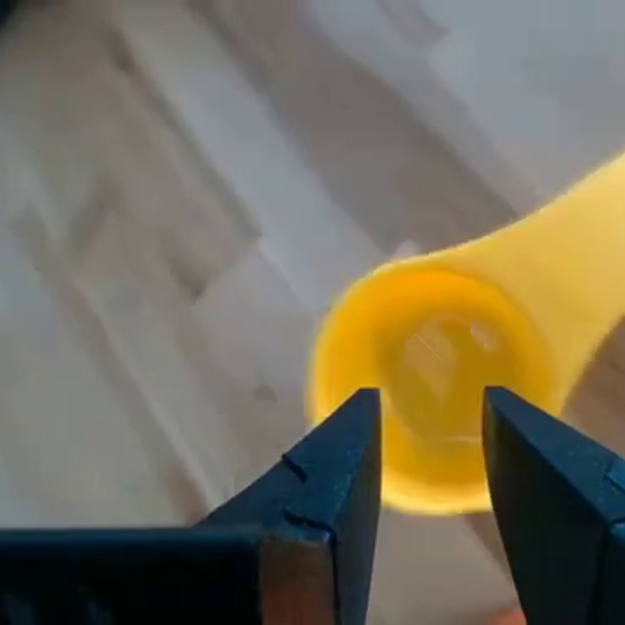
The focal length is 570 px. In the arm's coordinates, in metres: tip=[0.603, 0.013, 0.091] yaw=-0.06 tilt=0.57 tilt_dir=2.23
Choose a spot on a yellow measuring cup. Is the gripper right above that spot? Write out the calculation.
Yellow measuring cup: at (490, 313)
Where the gripper would land: (517, 382)
Offset right in the picture ≈ -0.003 m
Offset up in the picture ≈ 0.022 m
Picture right, in the arm's axes = (cos(yaw), sin(yaw)) = (cos(-0.06), sin(-0.06)) = (0.998, -0.060)
Picture up, in the arm's axes = (-sin(yaw), cos(yaw)) = (0.060, 0.998)
Move = offset right × picture right + offset up × picture up = -0.003 × (0.998, -0.060) + 0.022 × (0.060, 0.998) = (-0.002, 0.022) m
New position = tip + move = (0.603, 0.013) + (-0.002, 0.022) = (0.601, 0.035) m
Distance to move = √((-0.002)² + 0.022²) = 0.022 m
Lined up (within 0.02 m)? 0.022 ≥ 0.02, so no
